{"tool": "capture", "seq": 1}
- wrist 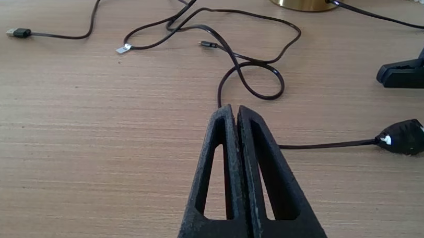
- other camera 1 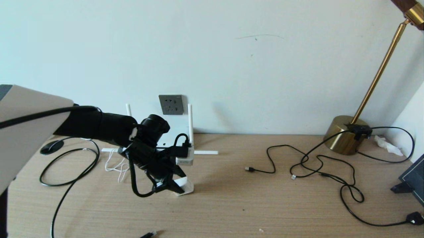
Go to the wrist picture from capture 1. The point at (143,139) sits 0.312 meters from the camera.
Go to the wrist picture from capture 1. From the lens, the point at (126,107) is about 0.340 meters away.
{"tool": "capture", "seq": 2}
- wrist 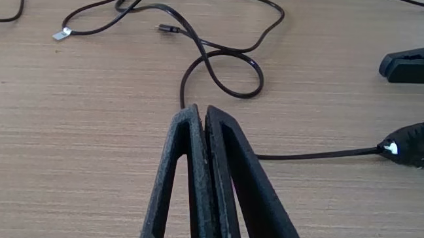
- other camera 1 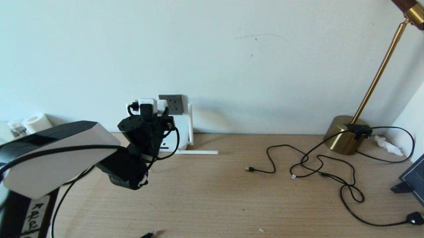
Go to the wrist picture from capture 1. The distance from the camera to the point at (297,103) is 0.350 meters.
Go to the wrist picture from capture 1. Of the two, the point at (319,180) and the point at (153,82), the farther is the point at (153,82).
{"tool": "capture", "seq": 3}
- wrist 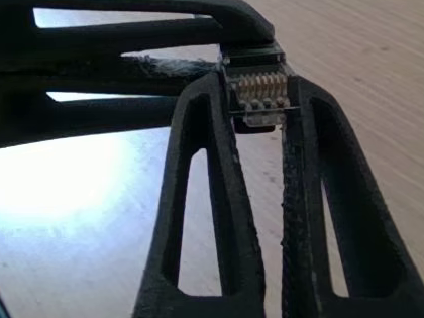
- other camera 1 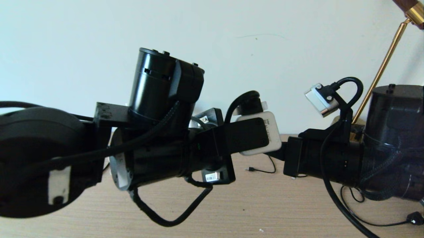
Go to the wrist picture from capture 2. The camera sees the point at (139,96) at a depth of 0.347 meters.
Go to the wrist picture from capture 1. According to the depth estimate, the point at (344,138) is 0.320 meters from the camera.
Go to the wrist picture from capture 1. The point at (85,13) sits 0.466 meters from the camera.
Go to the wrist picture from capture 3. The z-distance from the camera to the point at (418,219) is 0.359 meters.
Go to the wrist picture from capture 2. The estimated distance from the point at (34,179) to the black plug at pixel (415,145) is 0.271 meters.
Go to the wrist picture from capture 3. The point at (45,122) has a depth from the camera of 0.141 meters.
